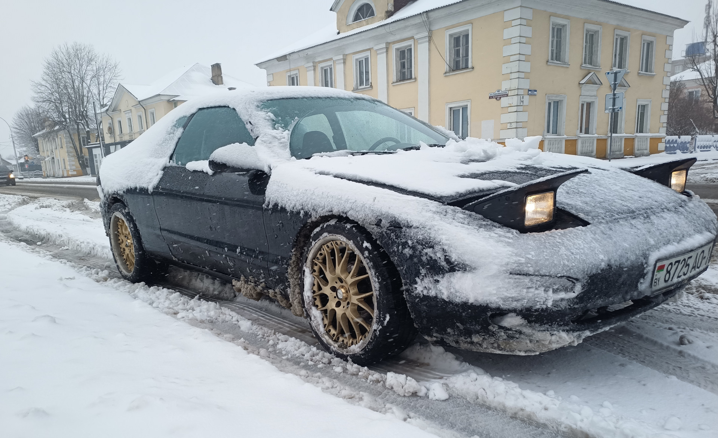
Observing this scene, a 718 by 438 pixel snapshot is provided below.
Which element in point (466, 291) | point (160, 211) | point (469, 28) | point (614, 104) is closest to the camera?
point (466, 291)

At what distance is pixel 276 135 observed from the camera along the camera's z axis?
2.70m

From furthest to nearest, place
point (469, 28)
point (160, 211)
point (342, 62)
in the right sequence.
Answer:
point (342, 62)
point (469, 28)
point (160, 211)

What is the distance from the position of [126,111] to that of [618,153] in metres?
39.7

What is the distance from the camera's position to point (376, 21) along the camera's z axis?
70.0 ft

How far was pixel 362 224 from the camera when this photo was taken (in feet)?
6.63

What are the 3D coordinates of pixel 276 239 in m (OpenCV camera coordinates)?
(-0.44, 0.11, 2.46)

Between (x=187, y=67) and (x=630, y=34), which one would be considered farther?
(x=187, y=67)

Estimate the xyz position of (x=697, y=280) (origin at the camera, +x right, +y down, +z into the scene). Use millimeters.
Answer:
(2328, 425, 3156)

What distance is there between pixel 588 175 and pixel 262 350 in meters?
1.93

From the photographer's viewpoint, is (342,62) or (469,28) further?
(342,62)

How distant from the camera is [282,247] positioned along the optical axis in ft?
7.98

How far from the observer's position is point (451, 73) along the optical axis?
59.7ft

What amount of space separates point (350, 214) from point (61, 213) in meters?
9.04

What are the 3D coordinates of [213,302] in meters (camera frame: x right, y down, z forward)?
(-1.02, 0.58, 3.21)

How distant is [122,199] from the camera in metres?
3.78

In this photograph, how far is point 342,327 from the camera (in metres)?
2.21

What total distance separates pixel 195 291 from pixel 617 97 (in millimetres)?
11320

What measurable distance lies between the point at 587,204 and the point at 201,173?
2.26 metres

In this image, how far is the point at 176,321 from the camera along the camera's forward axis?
2.73 m

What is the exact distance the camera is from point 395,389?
1.93 meters

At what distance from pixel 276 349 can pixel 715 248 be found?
12.8 ft

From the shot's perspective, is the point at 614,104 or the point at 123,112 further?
the point at 123,112
